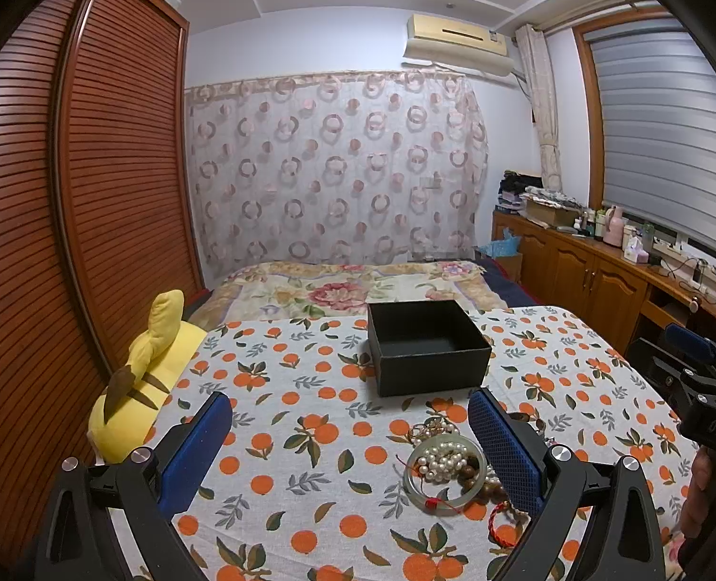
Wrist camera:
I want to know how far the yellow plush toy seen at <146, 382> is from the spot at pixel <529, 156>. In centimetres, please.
283.4 cm

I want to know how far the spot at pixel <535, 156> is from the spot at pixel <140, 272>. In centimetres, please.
282.0 cm

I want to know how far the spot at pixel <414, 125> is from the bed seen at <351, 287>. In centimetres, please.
144.5 cm

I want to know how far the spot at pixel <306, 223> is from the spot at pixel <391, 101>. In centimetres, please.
116.1 cm

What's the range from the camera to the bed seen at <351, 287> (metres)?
1.343 m

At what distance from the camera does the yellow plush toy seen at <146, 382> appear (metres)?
0.440 m

